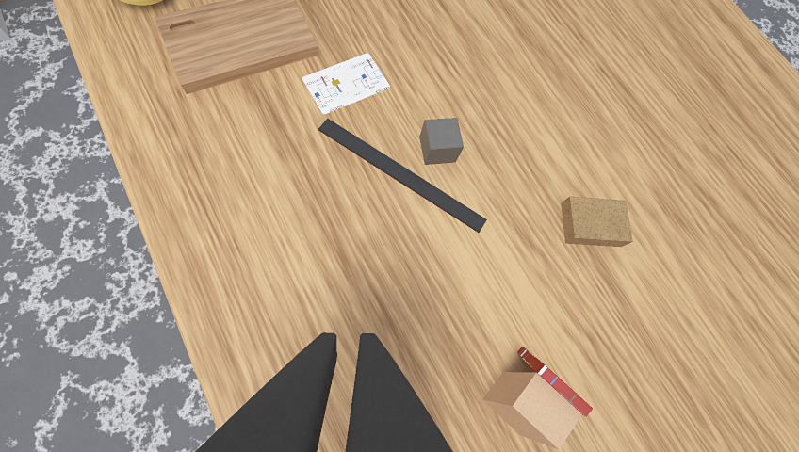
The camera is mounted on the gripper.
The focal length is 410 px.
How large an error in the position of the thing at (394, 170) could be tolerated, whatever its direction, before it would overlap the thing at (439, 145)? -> approx. 1.7 centimetres
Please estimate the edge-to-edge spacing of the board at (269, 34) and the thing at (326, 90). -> approx. 2.0 centimetres
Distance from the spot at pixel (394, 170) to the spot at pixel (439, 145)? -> approx. 5.5 centimetres
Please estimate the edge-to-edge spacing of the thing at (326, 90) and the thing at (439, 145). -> approx. 7.1 centimetres
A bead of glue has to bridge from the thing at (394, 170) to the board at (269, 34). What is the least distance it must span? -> approx. 8.4 centimetres
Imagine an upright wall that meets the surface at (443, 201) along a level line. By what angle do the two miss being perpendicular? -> approx. 1 deg
